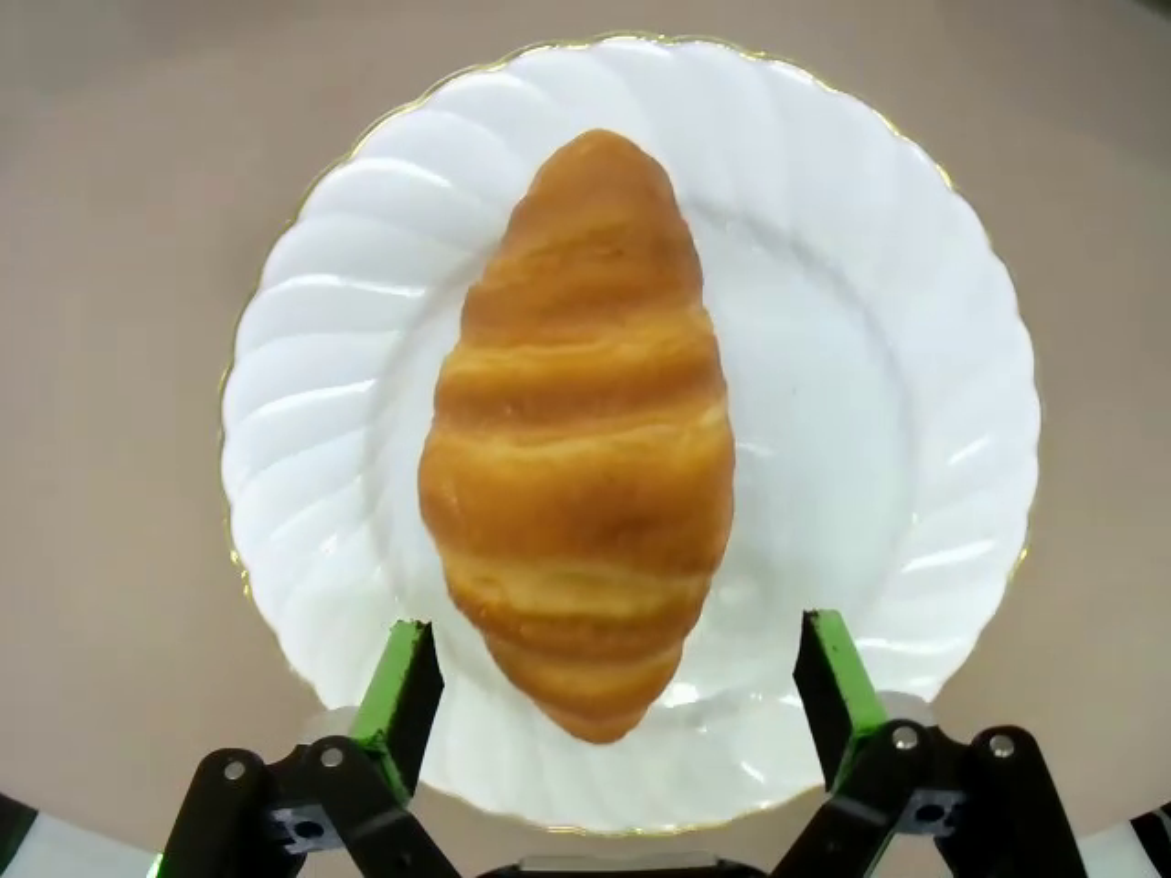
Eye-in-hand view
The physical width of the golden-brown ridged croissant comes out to 2.6 in.
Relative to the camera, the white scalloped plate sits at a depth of 6.0 in.
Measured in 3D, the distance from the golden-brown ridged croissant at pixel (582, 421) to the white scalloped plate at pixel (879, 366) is 3.2 in.
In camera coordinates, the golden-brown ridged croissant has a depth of 4.9 in.
